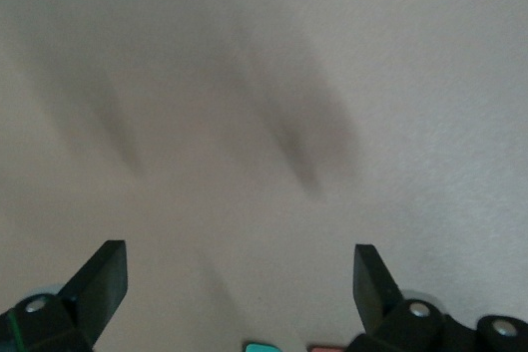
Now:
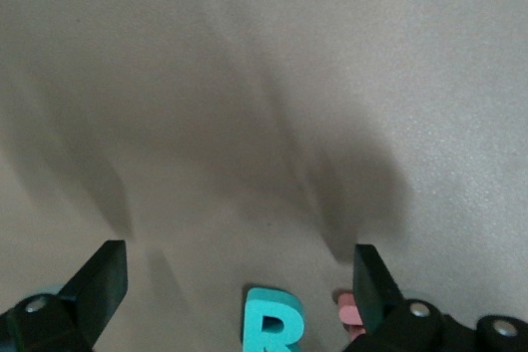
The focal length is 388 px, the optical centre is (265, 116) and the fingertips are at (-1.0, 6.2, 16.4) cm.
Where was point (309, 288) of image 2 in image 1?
[290, 345]
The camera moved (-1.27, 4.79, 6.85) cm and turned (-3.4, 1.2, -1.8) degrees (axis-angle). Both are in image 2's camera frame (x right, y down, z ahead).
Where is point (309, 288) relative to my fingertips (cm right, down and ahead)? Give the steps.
In image 1: (290, 345)
Lens distortion: small
Without the rotation = (290, 345) rotated by (3.4, -1.2, 1.8) degrees = (275, 315)
Parallax in x = 275 - 309 = -34 px
Pixels from centre = 275 - 265 = 10 px
Depth = (focal length * move right - pixels from centre * move ahead) / parallax = (388 * (-1.27) - 10 * 6.85) / (-34) = (-492.76 - 68.5) / (-34) = -561.26 / (-34) = 16.5 cm
Right of the camera = (x - centre x) * depth / focal length = (309 - 265) * 16.5 / 388 = 1.9 cm
Down from the camera = (y - centre y) * depth / focal length = (288 - 116) * 16.5 / 388 = 7.3 cm
Offset = (right, down, depth) - fingertips = (1.9, 7.3, 16.5) - (-1.0, 6.2, 16.4) = (2.9, 1.1, 0.1) cm
Would closing now pinch that exact spot? maybe
